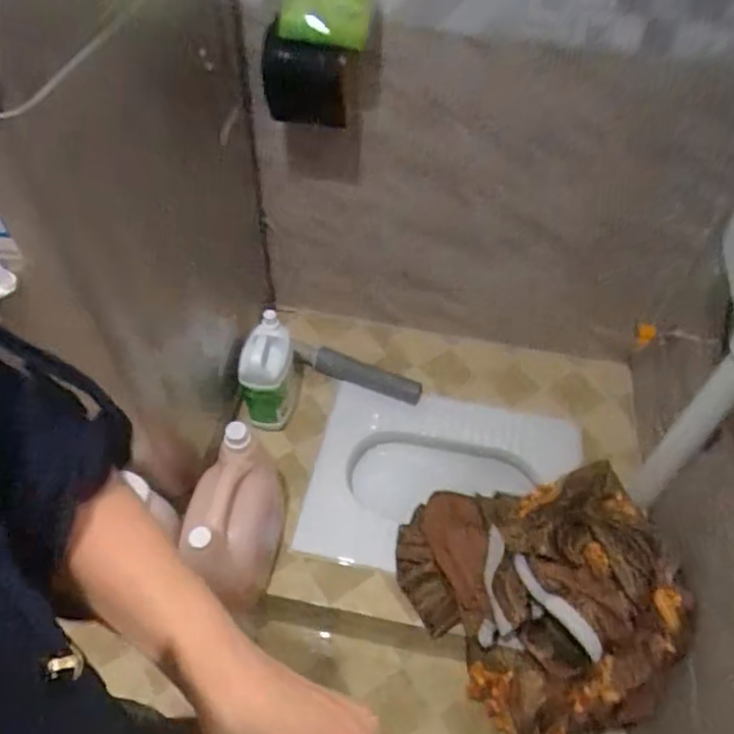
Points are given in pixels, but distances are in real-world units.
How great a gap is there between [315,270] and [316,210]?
16.6 centimetres

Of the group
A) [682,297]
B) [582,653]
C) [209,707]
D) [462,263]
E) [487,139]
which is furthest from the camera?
[462,263]

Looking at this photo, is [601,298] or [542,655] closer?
[542,655]

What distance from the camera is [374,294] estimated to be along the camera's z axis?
144.6 centimetres

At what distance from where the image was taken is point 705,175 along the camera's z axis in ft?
3.561

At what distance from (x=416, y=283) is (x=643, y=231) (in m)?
0.480

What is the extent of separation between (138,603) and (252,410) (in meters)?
0.956

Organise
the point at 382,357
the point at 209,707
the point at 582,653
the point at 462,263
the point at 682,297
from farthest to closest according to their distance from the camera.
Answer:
the point at 382,357 > the point at 462,263 > the point at 682,297 > the point at 582,653 > the point at 209,707

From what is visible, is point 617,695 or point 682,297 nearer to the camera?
point 617,695

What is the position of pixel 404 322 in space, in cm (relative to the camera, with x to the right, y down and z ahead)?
(9.1, -10.7, 146.5)

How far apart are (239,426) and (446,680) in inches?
26.21

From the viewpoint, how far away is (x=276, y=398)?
1.213m

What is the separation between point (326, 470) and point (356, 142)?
0.678 meters

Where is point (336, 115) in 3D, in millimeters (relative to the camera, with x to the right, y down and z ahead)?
(-54, -439, 1064)

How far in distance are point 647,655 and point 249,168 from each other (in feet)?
3.225

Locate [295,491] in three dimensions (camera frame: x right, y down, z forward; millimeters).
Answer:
(-145, 254, 1247)

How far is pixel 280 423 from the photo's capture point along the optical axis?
127.2cm

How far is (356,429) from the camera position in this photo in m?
1.339

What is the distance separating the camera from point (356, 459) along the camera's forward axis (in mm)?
1337

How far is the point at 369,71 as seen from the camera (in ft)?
3.163

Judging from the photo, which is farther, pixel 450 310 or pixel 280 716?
pixel 450 310

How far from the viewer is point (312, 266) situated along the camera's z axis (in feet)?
4.672

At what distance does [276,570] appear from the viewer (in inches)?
44.41
